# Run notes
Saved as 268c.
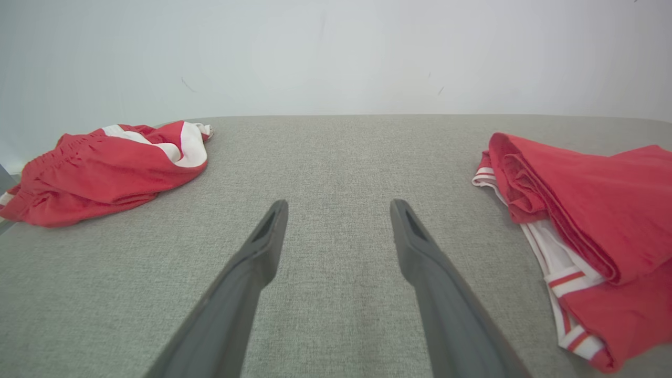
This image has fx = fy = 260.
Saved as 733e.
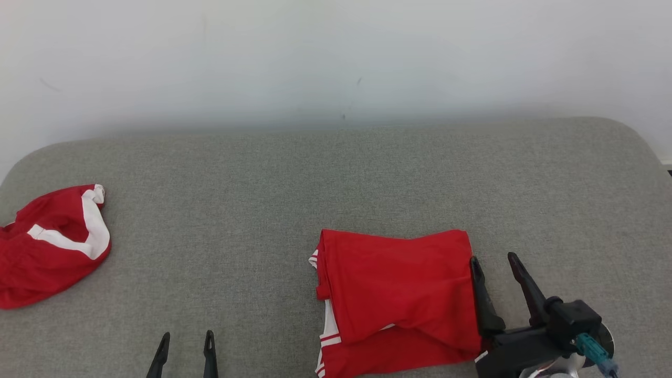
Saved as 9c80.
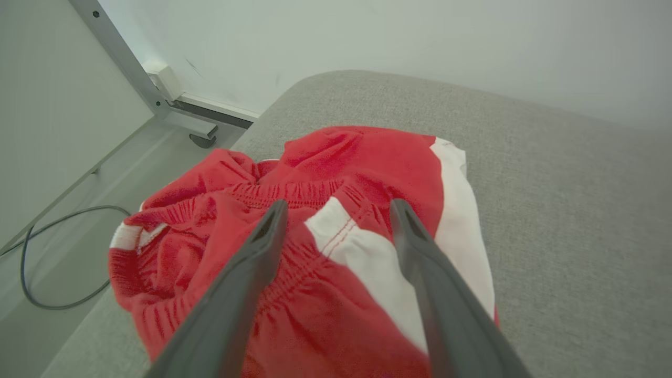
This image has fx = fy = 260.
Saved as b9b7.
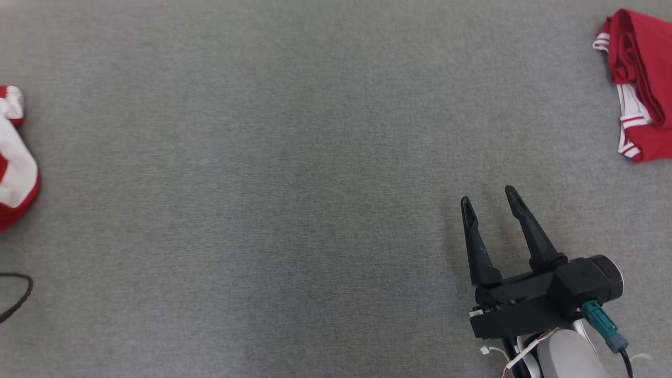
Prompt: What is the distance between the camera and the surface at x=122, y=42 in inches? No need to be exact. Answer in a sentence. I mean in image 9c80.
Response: The z-distance from the camera to the surface at x=122, y=42 is 22 inches.

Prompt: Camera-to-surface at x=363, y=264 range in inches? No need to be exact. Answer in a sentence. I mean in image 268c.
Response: In camera coordinates, the surface at x=363, y=264 has a depth of 8 inches.

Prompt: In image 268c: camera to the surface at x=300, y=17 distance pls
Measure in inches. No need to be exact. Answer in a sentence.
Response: Looking through the camera, the surface at x=300, y=17 is about 20 inches away.

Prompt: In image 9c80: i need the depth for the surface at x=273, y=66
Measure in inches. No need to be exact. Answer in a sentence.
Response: The distance from the camera to the surface at x=273, y=66 comes out to 19 inches.

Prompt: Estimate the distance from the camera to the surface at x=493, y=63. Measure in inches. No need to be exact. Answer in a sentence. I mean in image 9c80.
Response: The surface at x=493, y=63 has a depth from the camera of 13 inches.

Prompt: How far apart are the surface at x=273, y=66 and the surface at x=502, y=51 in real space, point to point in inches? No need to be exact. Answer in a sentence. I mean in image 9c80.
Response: Taking depth into account, the surface at x=273, y=66 and the surface at x=502, y=51 are 15 inches apart.

